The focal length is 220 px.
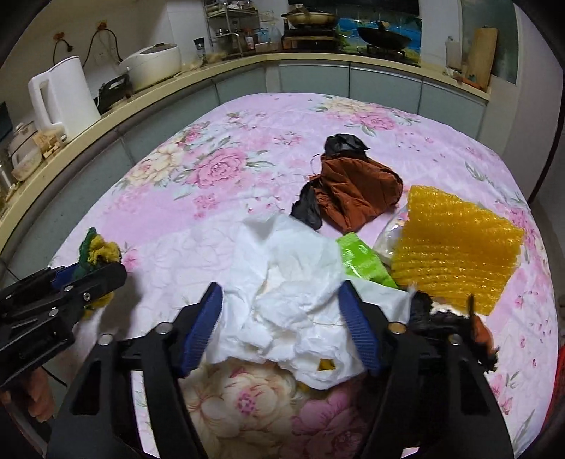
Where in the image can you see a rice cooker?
[152, 64]

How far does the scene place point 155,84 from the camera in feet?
2.28

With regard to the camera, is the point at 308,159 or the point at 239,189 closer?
the point at 239,189

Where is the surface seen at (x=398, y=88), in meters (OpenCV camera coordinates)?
(0.554, -0.677, 0.749)

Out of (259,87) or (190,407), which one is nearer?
(190,407)

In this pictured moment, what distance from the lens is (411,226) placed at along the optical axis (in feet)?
0.38

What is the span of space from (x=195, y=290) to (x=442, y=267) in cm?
16.6

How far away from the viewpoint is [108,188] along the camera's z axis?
1.303ft

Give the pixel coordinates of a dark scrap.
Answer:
(427, 311)

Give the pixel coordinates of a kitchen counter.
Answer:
(117, 109)

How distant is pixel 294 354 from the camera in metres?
0.09

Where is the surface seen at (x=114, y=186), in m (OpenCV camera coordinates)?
(-0.271, -0.075, 0.272)

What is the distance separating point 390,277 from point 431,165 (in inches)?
7.72

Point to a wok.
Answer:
[385, 37]

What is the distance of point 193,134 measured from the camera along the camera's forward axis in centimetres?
33.2

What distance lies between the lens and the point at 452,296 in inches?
3.61

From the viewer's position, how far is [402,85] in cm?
72.5

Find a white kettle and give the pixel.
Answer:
(60,95)

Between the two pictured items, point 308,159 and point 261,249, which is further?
point 308,159

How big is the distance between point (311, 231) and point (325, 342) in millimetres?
65

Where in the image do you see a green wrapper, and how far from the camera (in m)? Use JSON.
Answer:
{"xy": [364, 261], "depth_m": 0.129}

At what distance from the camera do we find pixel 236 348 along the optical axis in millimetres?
93

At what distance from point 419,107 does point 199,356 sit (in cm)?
118.6
